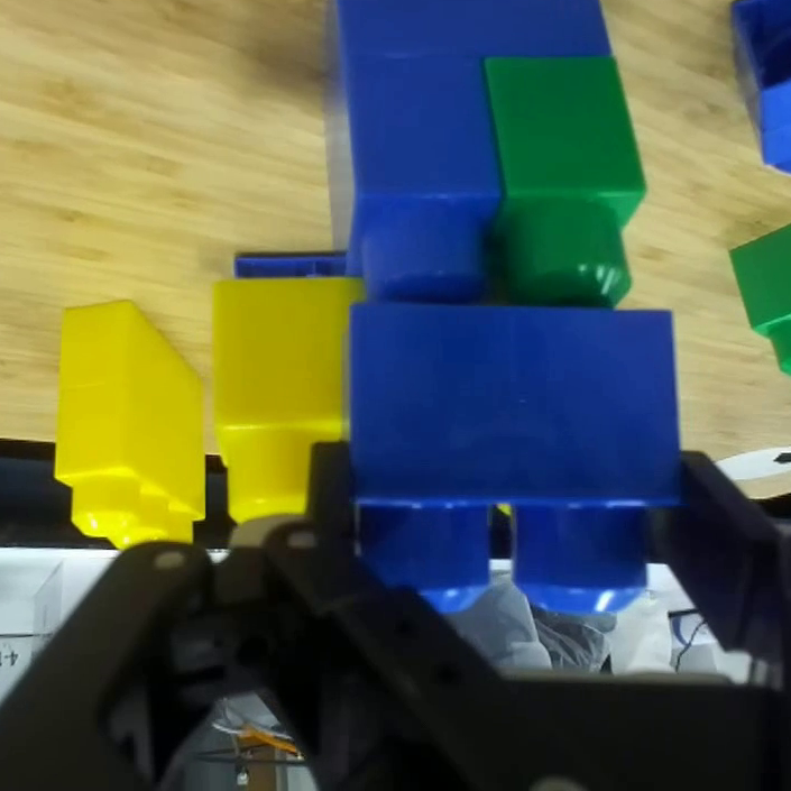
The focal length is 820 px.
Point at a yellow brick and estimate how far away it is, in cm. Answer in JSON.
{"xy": [129, 385], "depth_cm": 34.2}
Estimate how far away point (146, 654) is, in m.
0.095
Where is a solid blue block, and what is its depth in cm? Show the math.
Location: (578, 559)
Edges: (513, 558), (645, 561)
Size in pixels = √((645 - 513)² + (561 - 558)²) = 132 px
True size ≈ 2.4 cm
Depth = focal length · true size / size in pixels = 820 · 2.4 / 132 = 14.9 cm
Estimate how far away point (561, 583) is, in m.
0.152
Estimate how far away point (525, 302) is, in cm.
16.7
